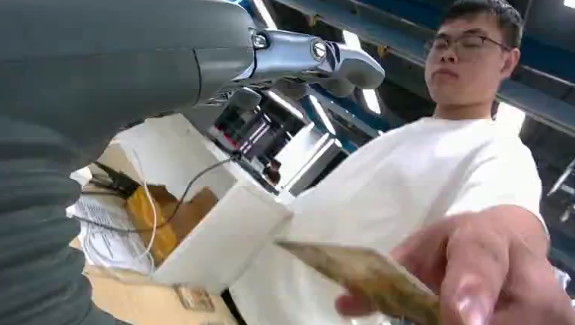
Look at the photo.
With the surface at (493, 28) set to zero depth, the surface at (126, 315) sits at -19.8 centimetres.
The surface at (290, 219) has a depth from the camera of 72.4 centimetres.
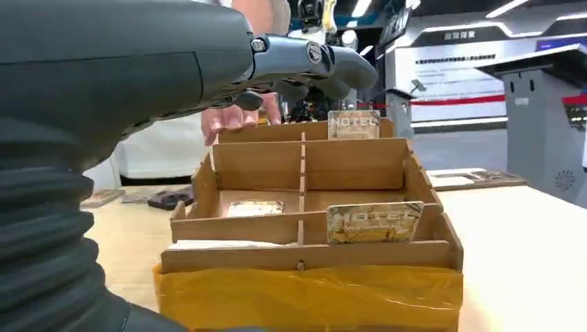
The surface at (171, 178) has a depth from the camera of 67.4 centimetres.
